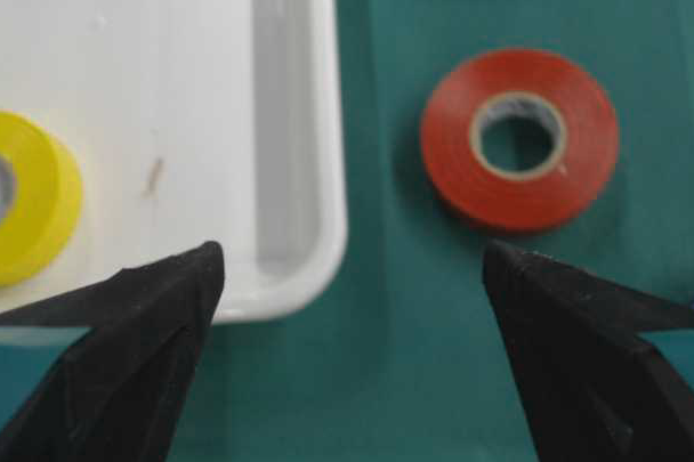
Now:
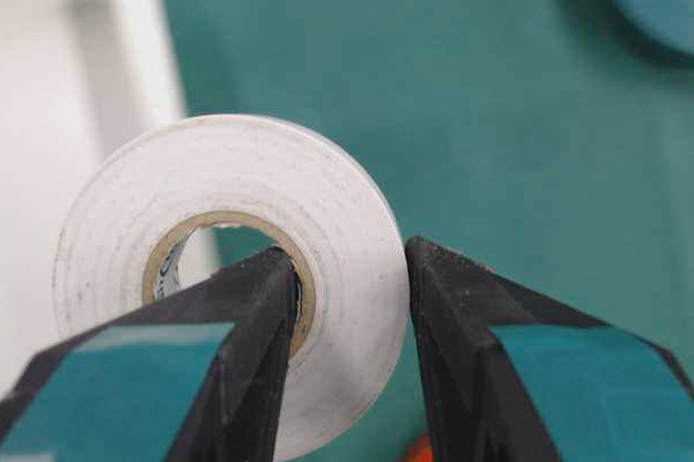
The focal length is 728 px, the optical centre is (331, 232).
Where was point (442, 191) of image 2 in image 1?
out of view
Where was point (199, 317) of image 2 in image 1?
on the gripper
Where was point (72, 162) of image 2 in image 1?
out of view
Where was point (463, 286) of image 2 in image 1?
on the gripper
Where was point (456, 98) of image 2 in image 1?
out of view
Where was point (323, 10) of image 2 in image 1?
out of view
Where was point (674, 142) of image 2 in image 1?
out of view
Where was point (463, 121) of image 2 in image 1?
out of view
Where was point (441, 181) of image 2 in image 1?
out of view
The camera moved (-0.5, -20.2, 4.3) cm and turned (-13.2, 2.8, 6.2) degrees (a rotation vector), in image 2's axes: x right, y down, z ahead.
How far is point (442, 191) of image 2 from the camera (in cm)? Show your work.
Same point in image 1: out of view, so can't triangulate
Estimated depth ≈ 24.1 cm
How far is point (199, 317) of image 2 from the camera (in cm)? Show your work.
Same point in image 1: it moves with the camera, so can't triangulate
Estimated depth ≈ 9.3 cm
